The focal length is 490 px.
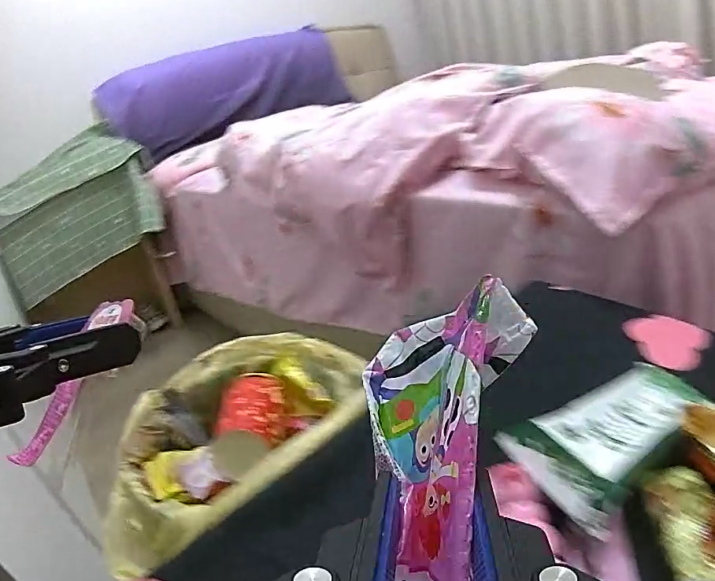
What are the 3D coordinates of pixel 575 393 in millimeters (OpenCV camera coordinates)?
(163, 75, 333)

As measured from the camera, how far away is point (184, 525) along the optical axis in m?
0.31

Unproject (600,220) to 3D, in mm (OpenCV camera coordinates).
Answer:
(226, -74, 419)

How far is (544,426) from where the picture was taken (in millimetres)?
247

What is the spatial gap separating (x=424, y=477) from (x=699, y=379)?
33.3cm

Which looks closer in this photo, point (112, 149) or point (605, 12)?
point (112, 149)

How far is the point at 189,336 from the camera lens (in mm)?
1812

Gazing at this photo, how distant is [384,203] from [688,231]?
41.4cm

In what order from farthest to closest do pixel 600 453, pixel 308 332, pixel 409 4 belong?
pixel 409 4
pixel 308 332
pixel 600 453

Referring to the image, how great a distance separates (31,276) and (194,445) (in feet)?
4.83

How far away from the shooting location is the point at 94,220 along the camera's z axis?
158.2 centimetres

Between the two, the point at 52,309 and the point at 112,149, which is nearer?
the point at 112,149

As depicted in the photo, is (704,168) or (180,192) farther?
(180,192)

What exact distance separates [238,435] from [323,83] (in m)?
2.23

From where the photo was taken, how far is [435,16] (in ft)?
8.47

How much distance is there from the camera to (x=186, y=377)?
1.587 feet

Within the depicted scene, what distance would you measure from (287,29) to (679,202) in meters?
2.33

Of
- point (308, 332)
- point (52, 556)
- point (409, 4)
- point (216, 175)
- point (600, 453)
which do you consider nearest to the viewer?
point (600, 453)

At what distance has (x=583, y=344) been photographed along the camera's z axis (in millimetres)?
383

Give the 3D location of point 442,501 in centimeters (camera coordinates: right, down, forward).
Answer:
(1.8, 4.6, 9.7)

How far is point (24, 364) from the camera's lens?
0.16m

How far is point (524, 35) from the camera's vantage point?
2.22m

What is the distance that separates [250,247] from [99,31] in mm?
1485
